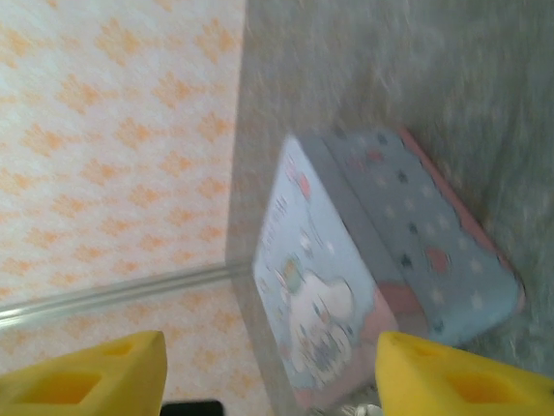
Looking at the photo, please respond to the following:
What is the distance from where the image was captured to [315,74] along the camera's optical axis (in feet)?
1.090

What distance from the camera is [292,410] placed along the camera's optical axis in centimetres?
56.1

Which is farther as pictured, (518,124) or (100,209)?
(100,209)

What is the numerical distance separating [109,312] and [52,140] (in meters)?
0.449

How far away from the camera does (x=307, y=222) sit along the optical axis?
0.209 m

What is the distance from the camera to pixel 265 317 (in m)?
0.622

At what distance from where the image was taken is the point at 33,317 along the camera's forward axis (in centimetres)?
79.2

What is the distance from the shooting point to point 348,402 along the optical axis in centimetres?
21.0

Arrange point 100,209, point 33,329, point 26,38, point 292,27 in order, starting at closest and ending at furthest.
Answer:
point 292,27 → point 26,38 → point 100,209 → point 33,329

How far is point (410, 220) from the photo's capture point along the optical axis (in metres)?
0.186

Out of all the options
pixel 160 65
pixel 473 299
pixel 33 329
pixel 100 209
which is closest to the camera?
pixel 473 299

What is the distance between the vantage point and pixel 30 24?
42.2 cm

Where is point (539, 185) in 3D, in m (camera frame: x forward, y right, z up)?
(0.162, 0.112, 0.010)

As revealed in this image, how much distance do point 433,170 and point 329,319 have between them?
0.329 feet

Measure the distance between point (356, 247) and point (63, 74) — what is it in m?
0.474

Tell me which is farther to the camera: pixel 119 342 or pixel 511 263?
pixel 511 263

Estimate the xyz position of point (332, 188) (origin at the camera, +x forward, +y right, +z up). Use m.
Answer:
(0.186, 0.027, 0.010)

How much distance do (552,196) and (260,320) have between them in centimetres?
56.0

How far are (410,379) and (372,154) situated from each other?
152 mm

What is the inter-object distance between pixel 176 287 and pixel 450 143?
79.1cm

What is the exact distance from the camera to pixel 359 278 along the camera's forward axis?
0.167 m

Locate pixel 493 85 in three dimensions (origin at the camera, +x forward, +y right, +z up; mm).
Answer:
(174, 100, 56)

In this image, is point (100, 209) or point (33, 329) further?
point (33, 329)
